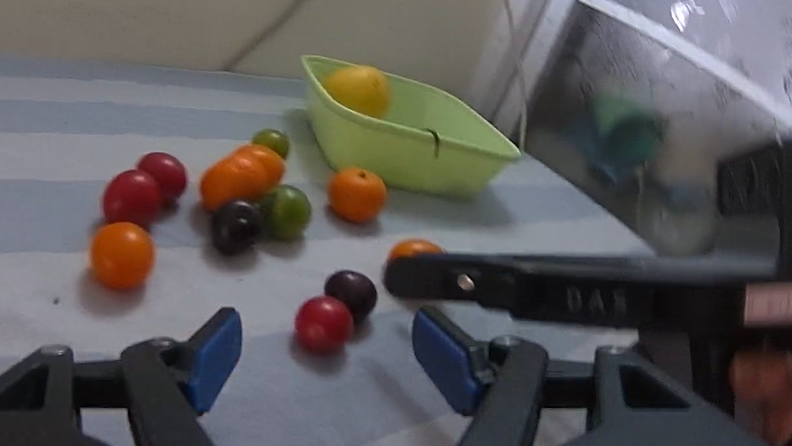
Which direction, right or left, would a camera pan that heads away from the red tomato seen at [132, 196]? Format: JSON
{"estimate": "right"}

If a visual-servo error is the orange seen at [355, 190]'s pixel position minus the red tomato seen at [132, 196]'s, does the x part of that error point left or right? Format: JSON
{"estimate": "right"}

